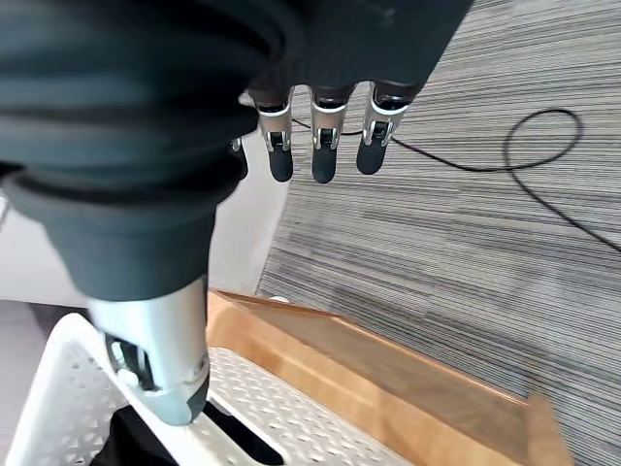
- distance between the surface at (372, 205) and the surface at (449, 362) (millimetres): 364
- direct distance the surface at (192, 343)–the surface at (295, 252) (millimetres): 764
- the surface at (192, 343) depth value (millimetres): 69
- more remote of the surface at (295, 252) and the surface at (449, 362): surface at (295, 252)
